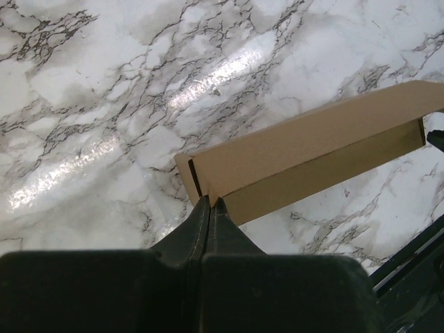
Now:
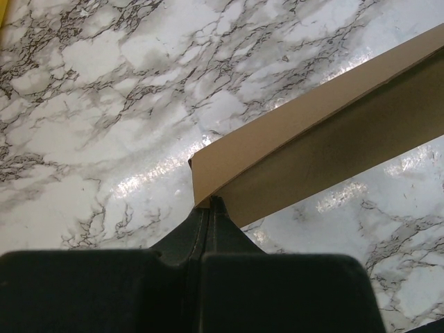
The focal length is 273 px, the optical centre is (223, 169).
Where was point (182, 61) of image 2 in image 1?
[110, 96]
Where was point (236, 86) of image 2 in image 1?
[172, 121]
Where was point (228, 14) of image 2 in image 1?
[156, 48]
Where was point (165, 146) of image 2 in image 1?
[101, 189]
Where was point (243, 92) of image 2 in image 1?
[179, 127]
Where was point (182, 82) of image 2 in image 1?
[114, 119]
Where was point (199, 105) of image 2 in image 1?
[135, 142]
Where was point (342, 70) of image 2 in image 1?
[266, 103]
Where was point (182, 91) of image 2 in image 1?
[115, 128]
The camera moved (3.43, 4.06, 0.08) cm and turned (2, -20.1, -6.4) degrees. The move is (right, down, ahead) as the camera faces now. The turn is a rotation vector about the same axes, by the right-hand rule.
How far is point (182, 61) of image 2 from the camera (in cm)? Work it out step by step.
In image 1: (110, 96)
Lens distortion: small
Corrected for the turn = (110, 96) rotated by (-2, 20.1, 6.4) degrees = (219, 105)
Disparity in y = 105 - 61 = 44 px
Pixels from centre = 105 - 169 = -64 px
Depth = (focal length × move down - pixels from centre × move ahead) / disparity = (273 × 4.06 - (-64) × 0.08) / 44 = (1108.38 - (-5.12)) / 44 = 1113.5 / 44 = 25.3 cm
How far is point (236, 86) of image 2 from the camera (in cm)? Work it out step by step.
In image 1: (172, 121)
Lens distortion: small
Corrected for the turn = (172, 121) rotated by (-2, 20.1, 6.4) degrees = (274, 131)
Disparity in y = 131 - 86 = 45 px
Pixels from centre = 131 - 169 = -38 px
Depth = (focal length × move down - pixels from centre × move ahead) / disparity = (273 × 4.06 - (-38) × 0.08) / 45 = (1108.38 - (-3.04)) / 45 = 1111.42 / 45 = 24.7 cm
